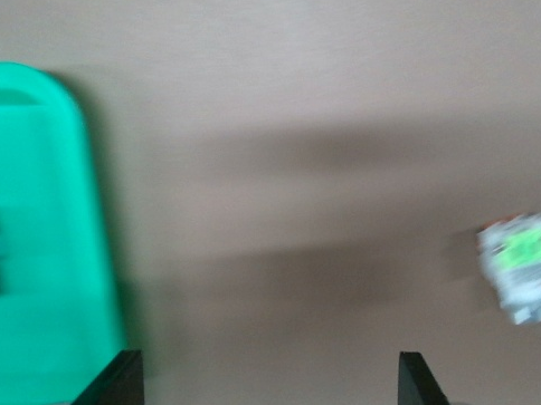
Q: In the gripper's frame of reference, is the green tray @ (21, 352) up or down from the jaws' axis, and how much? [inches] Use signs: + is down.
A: +2.6
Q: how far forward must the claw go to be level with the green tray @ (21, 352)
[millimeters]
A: 150
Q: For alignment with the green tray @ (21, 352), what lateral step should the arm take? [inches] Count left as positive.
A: +7.8
